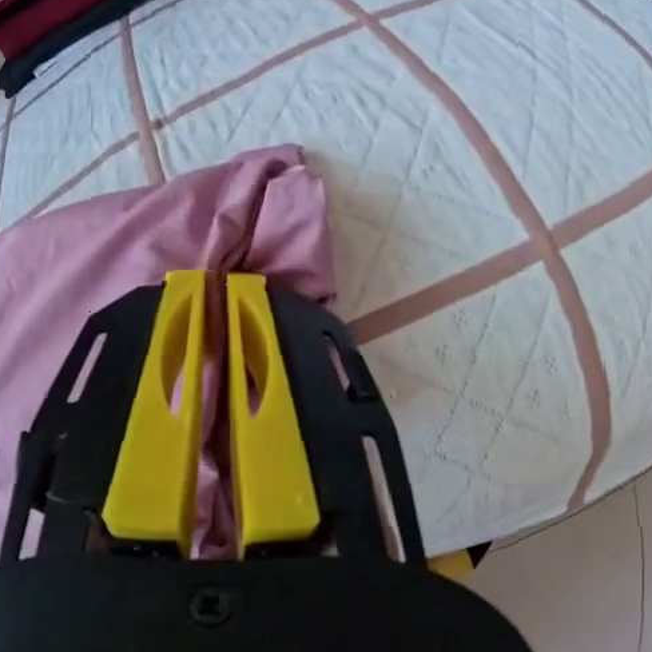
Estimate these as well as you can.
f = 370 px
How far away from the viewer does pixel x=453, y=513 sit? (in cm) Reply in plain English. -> Measured from the camera, pixel x=453, y=513 is 17.8 cm away.
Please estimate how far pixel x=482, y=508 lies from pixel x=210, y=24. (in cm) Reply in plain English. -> The direct distance between pixel x=482, y=508 and pixel x=210, y=24 works out to 40.9 cm.
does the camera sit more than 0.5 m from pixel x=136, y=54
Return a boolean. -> False
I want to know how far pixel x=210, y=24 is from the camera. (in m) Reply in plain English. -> In this image, the depth of pixel x=210, y=24 is roughly 0.262 m.
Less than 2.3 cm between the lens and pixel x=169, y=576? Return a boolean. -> False
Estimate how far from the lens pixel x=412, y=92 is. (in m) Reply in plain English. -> In this image, the depth of pixel x=412, y=92 is roughly 0.208 m.
